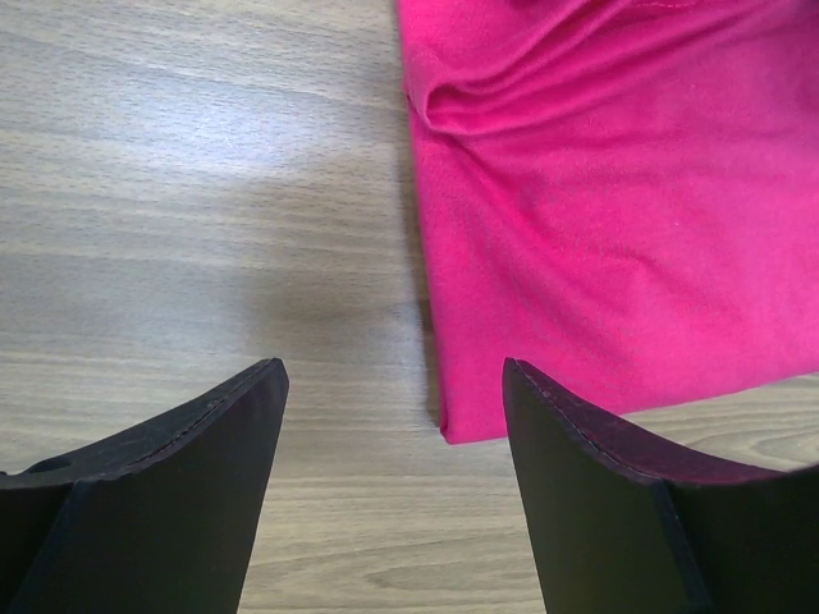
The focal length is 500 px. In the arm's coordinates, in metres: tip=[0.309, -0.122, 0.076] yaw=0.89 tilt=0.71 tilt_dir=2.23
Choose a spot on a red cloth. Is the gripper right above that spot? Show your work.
Red cloth: at (618, 150)
Spot straight below the gripper: (369, 322)
Error right in the picture ~ 0.098 m
Error up in the picture ~ 0.069 m
Picture right, in the arm's axes = (cos(yaw), sin(yaw)) = (cos(0.89), sin(0.89)) = (0.629, 0.777)
Picture up, in the arm's axes = (-sin(yaw), cos(yaw)) = (-0.777, 0.629)
Move = error right * picture right + error up * picture up = 0.098 * (0.629, 0.777) + 0.069 * (-0.777, 0.629) = (0.008, 0.120) m
New position = tip + move = (0.309, -0.122) + (0.008, 0.120) = (0.317, -0.002) m
Length of the move = sqrt(0.008**2 + 0.120**2) = 0.120 m
Lined up (within 0.02 m)? 0.120 >= 0.02, so no
